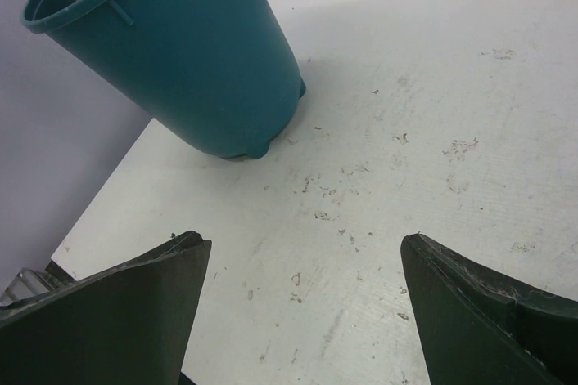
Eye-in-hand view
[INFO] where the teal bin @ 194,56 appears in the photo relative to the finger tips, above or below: above
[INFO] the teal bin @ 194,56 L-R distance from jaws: left by 12 cm
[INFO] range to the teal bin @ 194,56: 37 cm
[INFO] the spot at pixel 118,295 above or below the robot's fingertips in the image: below
